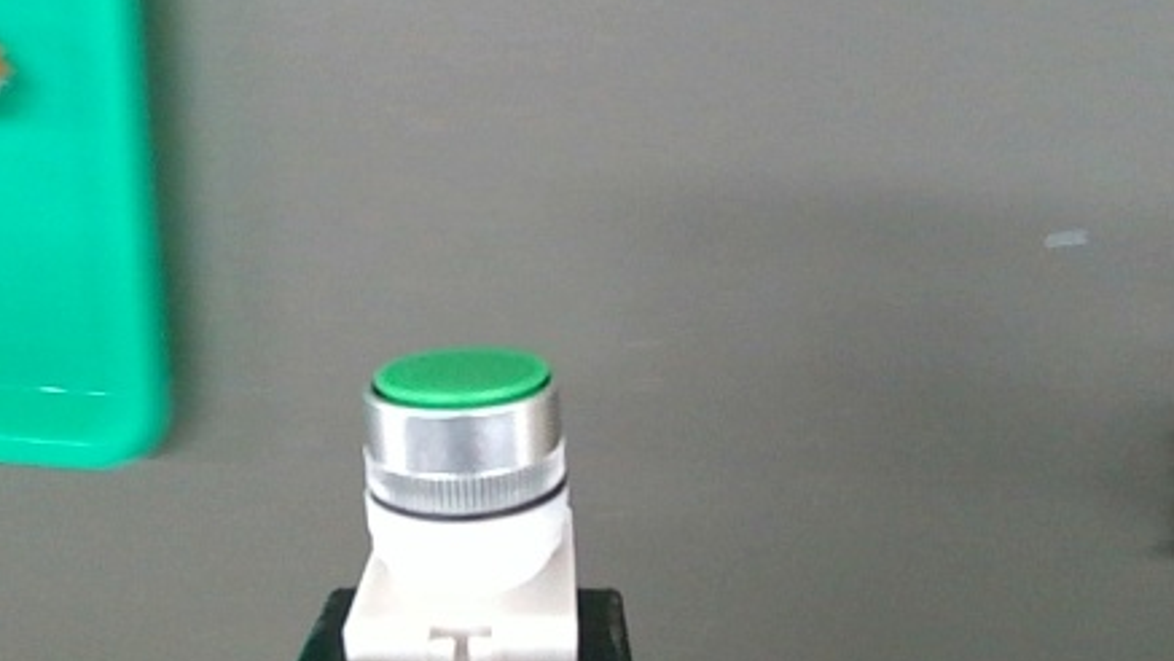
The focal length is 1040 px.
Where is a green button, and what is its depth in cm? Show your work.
Location: (455, 377)
Opposite edges: (374, 378), (549, 378)
Size in the image = 549 − 374 = 175 px
Actual size ≈ 2.4 cm
Depth = focal length × actual size / size in the image = 1040 × 2.4 / 175 = 14.3 cm
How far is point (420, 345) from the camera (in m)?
0.47
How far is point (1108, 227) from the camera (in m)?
0.42
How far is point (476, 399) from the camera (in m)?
0.14
